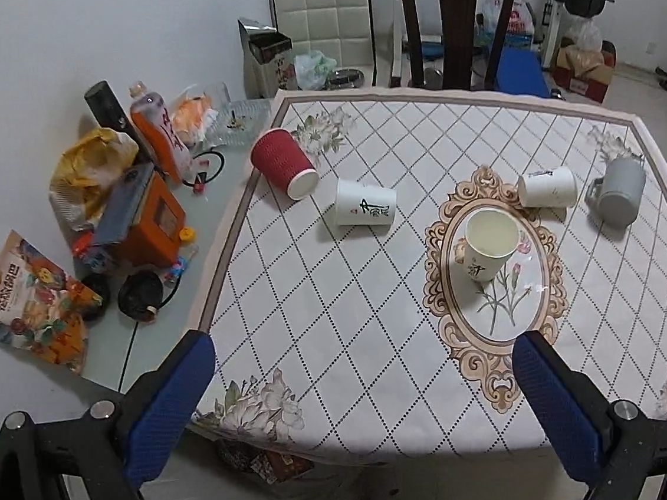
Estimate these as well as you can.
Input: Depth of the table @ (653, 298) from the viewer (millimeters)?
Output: I'd say 436 mm.
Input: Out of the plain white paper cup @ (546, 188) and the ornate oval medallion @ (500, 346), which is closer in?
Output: Pretty sure it's the ornate oval medallion.
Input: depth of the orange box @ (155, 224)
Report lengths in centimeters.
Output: 50.8 cm.
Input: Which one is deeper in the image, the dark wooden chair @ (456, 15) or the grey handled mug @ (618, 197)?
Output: The dark wooden chair, by depth.
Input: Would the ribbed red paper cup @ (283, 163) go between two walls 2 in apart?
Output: no
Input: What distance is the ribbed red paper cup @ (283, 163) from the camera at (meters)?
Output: It's about 0.576 m away.
